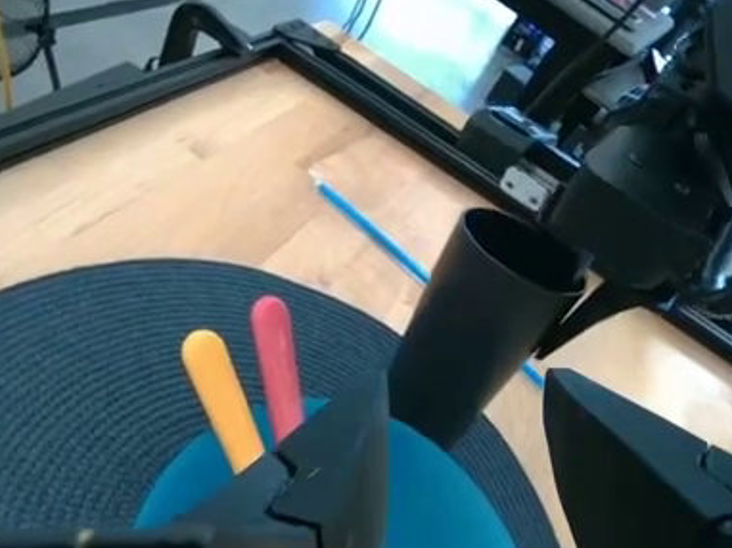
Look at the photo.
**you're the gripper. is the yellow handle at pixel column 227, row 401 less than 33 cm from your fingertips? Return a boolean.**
true

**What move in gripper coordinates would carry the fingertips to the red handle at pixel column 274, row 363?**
6.7 cm to the left, 7.0 cm down, 14.5 cm forward

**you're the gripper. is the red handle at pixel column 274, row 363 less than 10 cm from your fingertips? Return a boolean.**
false

